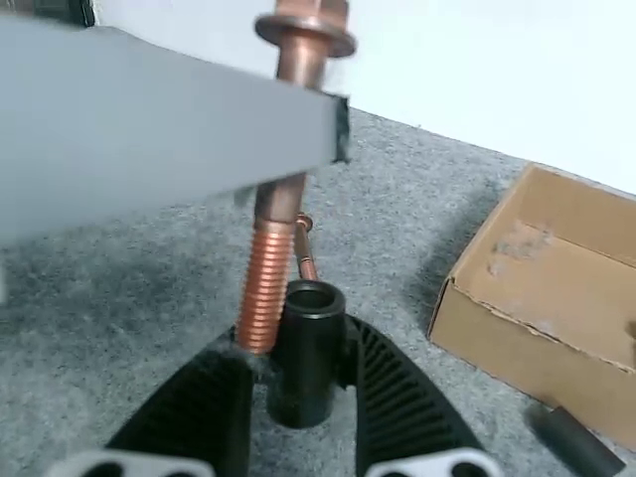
depth of the spot at pixel (349, 437) (centimetres): 21
closer: the spot at pixel (336, 310) or the spot at pixel (514, 320): spot at pixel (336, 310)
d(the spot at pixel (514, 320), the spot at pixel (523, 247)) (centimetres): 13
lens-to-spot at pixel (96, 185) distance (centimetres): 5
nearest to cam (the spot at pixel (523, 247)|the spot at pixel (358, 338)): spot at pixel (358, 338)
the spot at pixel (588, 288) distance from viewpoint (centimetres): 30
